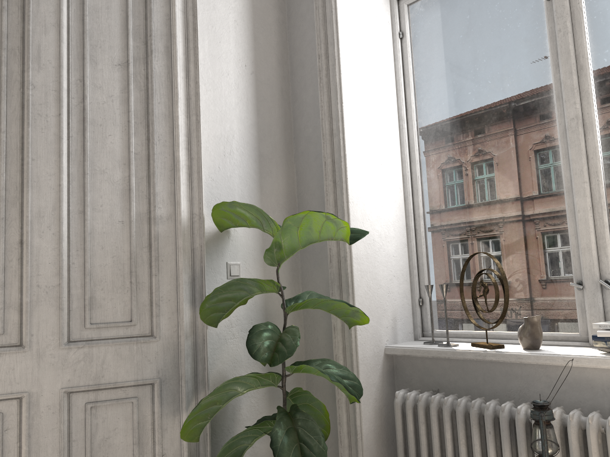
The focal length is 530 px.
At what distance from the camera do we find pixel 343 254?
255cm

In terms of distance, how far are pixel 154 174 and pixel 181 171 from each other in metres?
0.11

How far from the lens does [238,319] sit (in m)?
2.47

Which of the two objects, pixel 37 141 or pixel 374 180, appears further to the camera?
pixel 374 180

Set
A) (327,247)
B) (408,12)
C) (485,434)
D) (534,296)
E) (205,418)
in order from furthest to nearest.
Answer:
1. (408,12)
2. (327,247)
3. (534,296)
4. (485,434)
5. (205,418)

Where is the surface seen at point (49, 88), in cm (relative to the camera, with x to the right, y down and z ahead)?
(-106, -60, 219)

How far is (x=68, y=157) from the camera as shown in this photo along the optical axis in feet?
7.22

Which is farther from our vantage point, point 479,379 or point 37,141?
point 479,379

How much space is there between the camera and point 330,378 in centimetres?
197

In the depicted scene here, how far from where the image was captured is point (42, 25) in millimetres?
2209

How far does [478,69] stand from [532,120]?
0.40m

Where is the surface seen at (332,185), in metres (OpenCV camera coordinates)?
(0.14, -0.23, 2.60)

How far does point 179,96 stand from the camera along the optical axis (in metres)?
2.37

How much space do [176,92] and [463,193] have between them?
57.9 inches

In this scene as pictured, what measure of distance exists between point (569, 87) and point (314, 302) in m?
1.43

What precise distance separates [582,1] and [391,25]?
101 cm

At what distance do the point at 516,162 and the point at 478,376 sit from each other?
1007mm

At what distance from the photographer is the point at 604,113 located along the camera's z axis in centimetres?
222

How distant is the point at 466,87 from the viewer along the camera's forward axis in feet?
8.81

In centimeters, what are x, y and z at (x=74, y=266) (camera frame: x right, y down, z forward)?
(-94, 14, 216)

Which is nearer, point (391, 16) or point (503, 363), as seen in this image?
point (503, 363)

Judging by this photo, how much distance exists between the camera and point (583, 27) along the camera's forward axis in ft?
7.46

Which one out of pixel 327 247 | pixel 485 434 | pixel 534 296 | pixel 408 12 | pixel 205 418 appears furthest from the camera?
pixel 408 12
